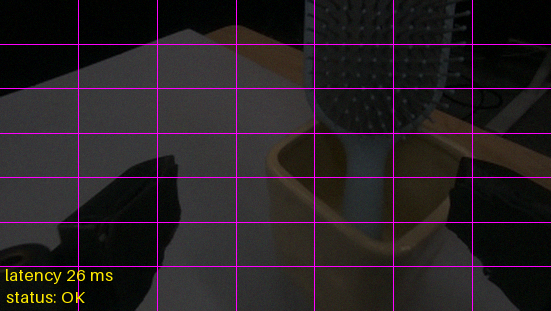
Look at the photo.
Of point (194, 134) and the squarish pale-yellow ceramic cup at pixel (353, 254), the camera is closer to the squarish pale-yellow ceramic cup at pixel (353, 254).
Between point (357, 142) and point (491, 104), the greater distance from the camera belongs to point (491, 104).
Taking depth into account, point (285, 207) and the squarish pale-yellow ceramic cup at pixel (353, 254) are 4.1 cm apart.
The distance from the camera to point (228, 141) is 33.9 cm.
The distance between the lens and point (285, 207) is 15.9 cm.
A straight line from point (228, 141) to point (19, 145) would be 23.2 cm long.
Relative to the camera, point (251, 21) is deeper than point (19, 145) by 108.2 cm.
